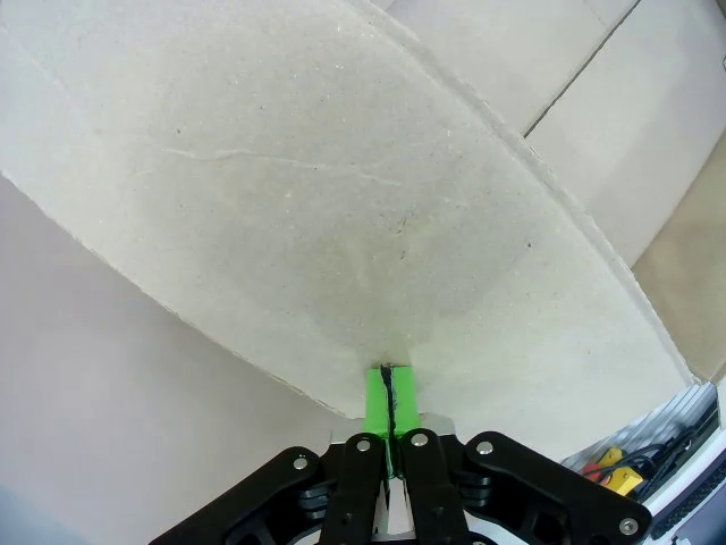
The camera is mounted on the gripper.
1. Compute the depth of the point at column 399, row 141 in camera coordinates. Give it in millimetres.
100
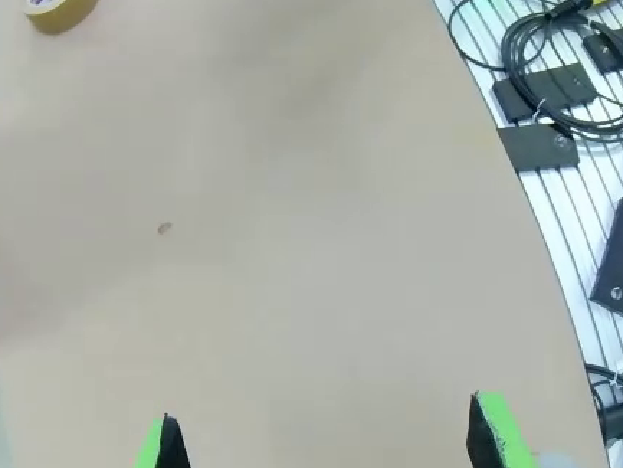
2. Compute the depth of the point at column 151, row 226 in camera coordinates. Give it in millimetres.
519
